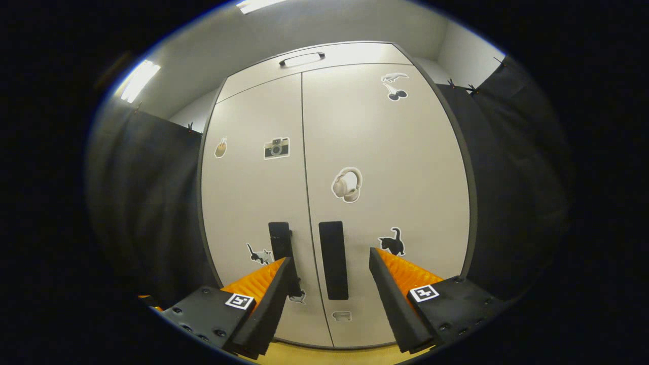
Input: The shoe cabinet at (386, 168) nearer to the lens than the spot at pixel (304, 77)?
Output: yes
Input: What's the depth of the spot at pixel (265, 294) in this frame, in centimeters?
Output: approx. 7.6 cm
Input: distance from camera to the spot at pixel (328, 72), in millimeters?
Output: approx. 265 mm
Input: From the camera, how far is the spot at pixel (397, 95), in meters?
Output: approx. 0.228 m
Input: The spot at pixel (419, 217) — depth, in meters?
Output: approx. 0.202 m
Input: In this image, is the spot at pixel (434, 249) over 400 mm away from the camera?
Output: no
